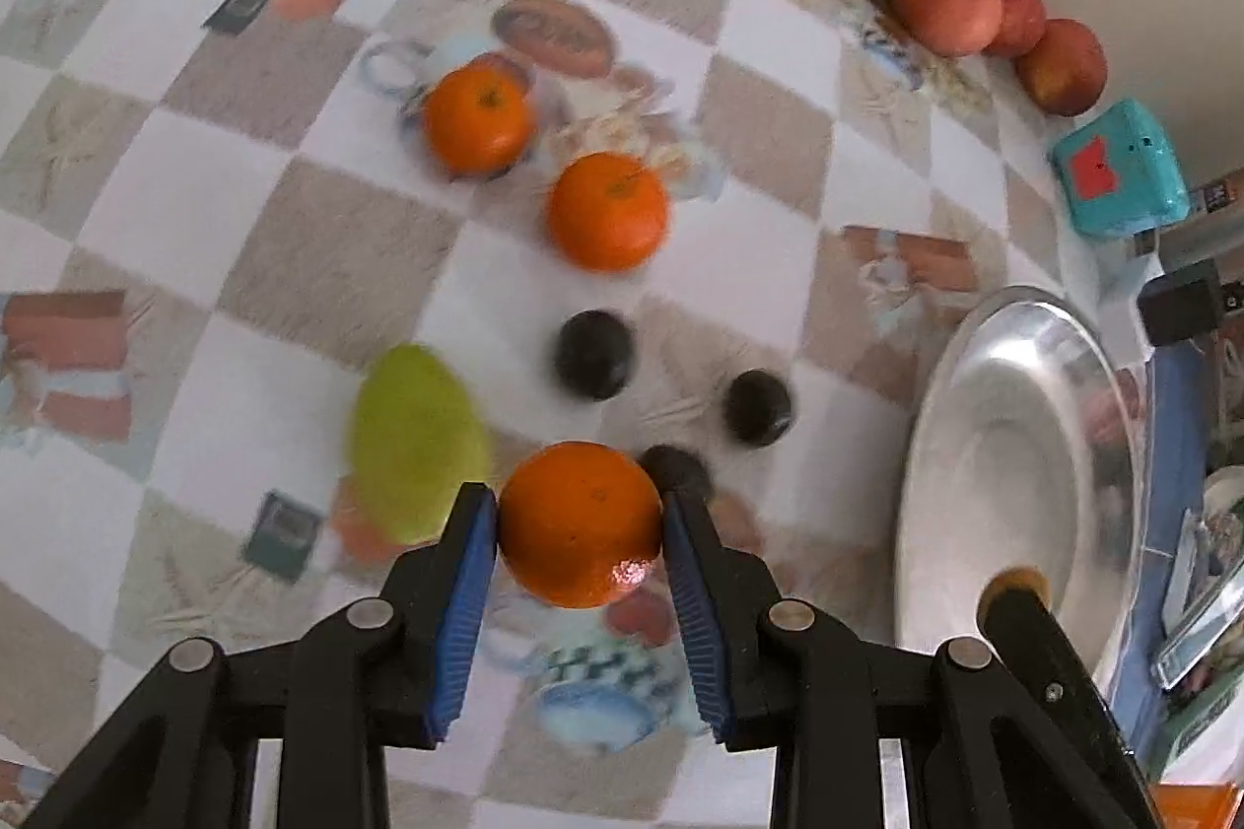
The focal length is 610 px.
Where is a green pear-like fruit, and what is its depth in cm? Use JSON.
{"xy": [416, 436], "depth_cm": 15.0}
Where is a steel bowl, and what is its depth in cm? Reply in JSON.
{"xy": [1024, 471], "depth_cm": 25.1}
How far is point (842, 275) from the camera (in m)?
0.240
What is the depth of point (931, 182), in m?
0.270
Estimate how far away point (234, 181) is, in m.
0.184
